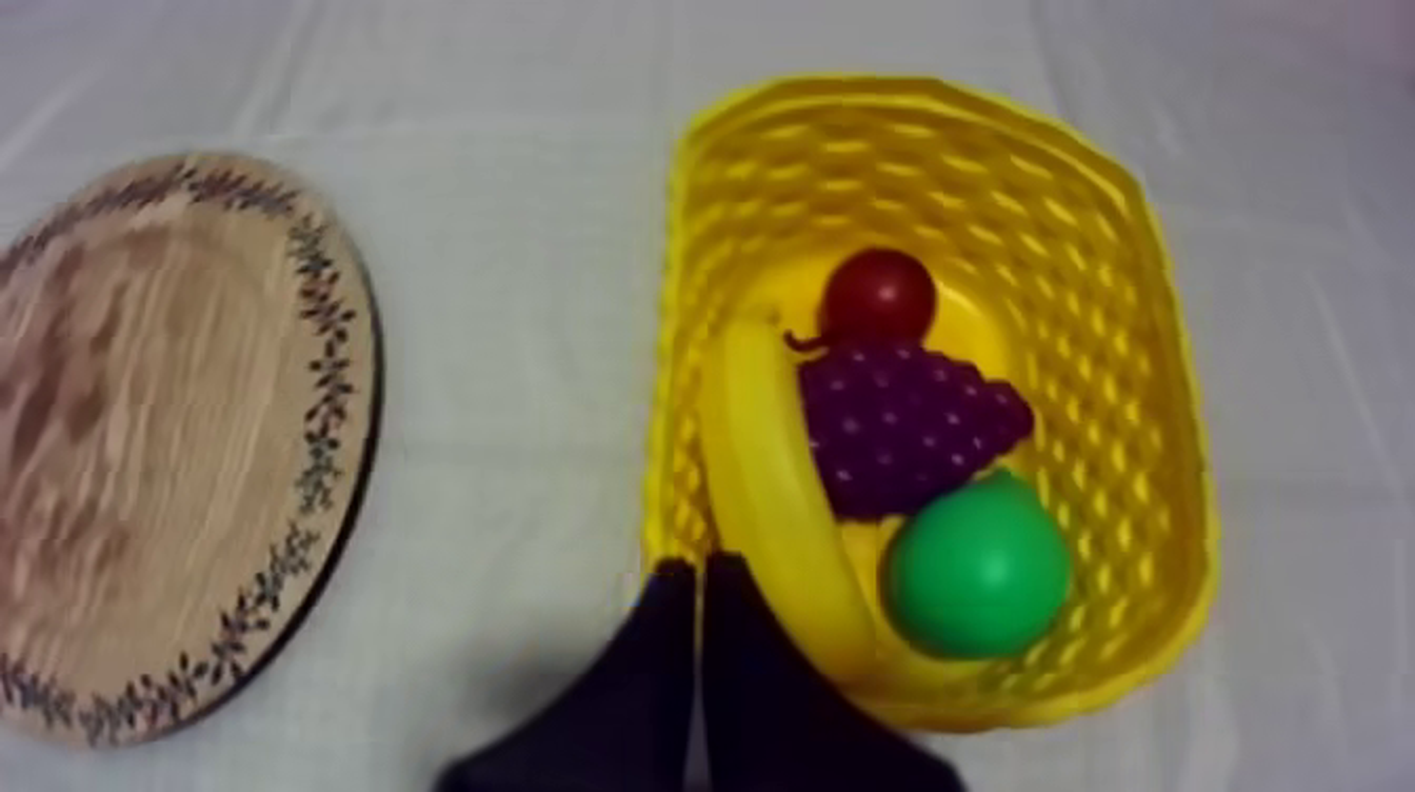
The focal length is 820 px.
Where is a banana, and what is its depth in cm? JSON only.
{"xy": [773, 515], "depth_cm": 25.1}
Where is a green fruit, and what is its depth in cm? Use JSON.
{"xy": [980, 557], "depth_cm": 25.2}
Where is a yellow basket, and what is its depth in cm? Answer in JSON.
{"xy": [832, 165], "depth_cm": 31.2}
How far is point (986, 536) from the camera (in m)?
0.255
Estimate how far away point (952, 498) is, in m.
0.272
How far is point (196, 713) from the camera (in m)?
0.249
